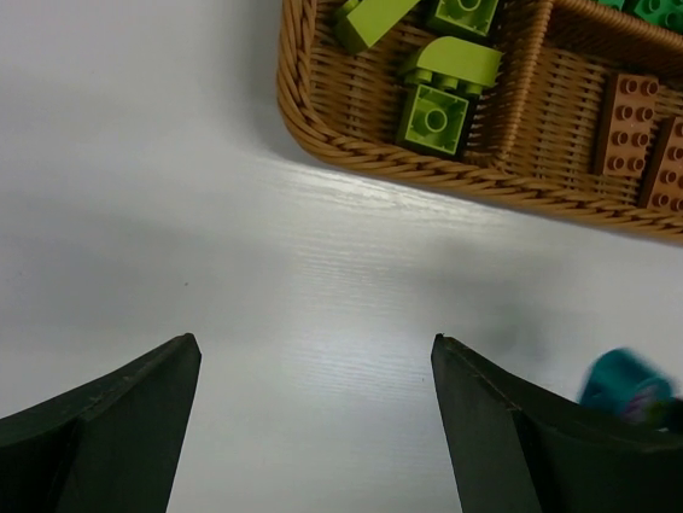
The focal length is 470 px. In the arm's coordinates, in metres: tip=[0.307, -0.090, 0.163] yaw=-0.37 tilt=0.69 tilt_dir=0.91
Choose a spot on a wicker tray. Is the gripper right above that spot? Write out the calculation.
Wicker tray: at (527, 156)
Going straight down, the gripper lands at: (266, 265)
Gap right in the image: about 0.173 m
Gap up in the image: about 0.067 m
Image right, in the arm's axes = (cos(yaw), sin(yaw)) = (cos(-0.37), sin(-0.37)) = (0.932, -0.362)
Image up, in the arm's axes = (-sin(yaw), cos(yaw)) = (0.362, 0.932)
Move = gap right * image right + gap up * image up = 0.173 * (0.932, -0.362) + 0.067 * (0.362, 0.932) = (0.185, 0.000) m
Goal = tip + move = (0.307, -0.090) + (0.185, 0.000) = (0.492, -0.090) m
Length of the move = sqrt(0.185^2 + 0.000^2) = 0.185 m
Lined up (within 0.02 m)? 0.185 >= 0.02, so no
